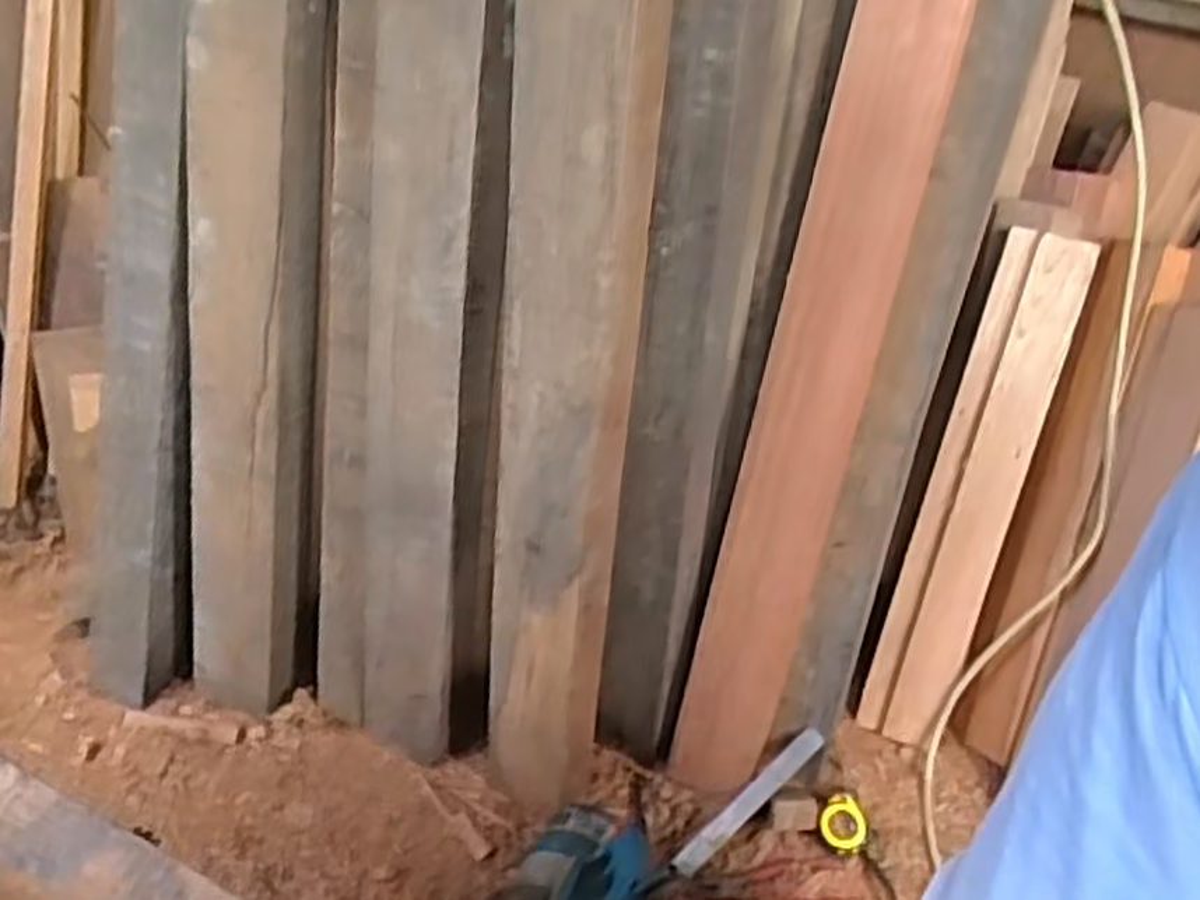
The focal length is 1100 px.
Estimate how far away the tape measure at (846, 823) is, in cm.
136.2
